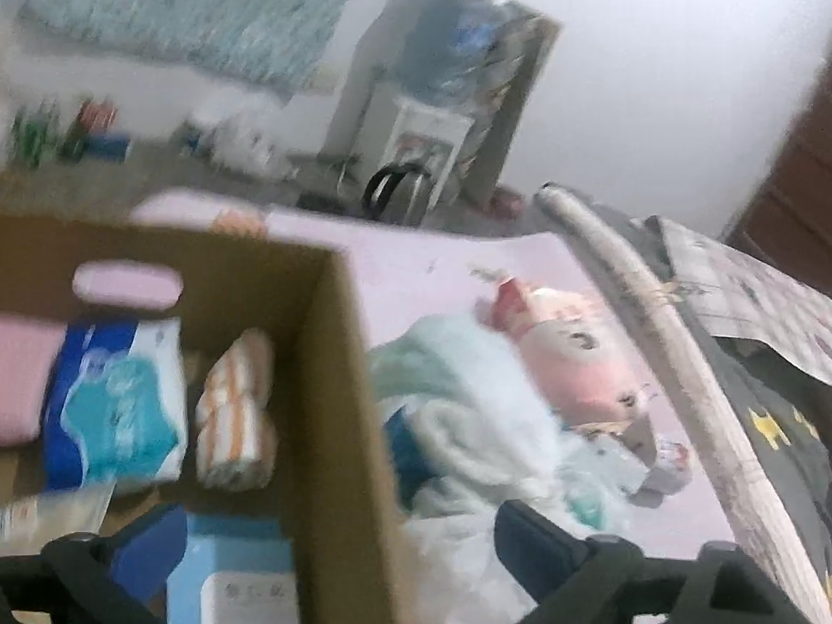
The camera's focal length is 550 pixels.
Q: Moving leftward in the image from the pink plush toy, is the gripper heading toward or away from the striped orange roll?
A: Toward.
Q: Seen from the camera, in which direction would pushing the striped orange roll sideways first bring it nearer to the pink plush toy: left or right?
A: Right.
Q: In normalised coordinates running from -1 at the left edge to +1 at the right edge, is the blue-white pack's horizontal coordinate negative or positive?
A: Negative.
